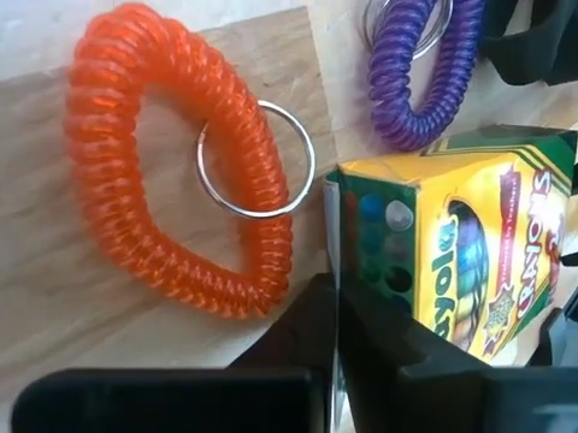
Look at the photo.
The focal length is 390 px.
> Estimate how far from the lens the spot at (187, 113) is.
The spot at (187, 113) sits about 7.2 cm away.
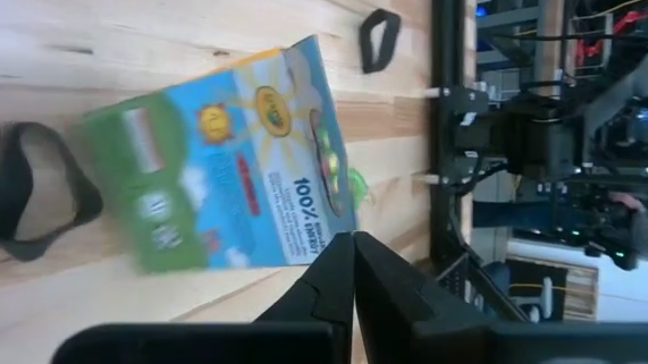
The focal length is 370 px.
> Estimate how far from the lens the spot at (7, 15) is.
The spot at (7, 15) sits about 13.8 cm away.
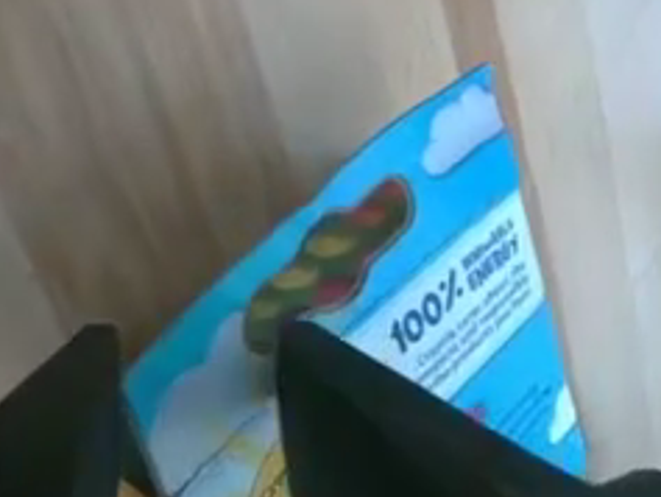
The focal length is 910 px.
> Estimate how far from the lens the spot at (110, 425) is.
The spot at (110, 425) sits about 8.4 cm away.
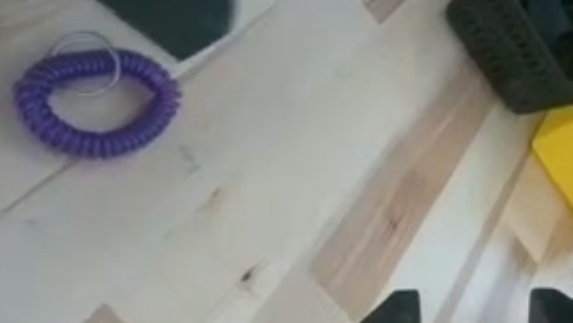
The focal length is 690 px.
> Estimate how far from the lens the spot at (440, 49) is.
The spot at (440, 49) sits about 42.7 cm away.
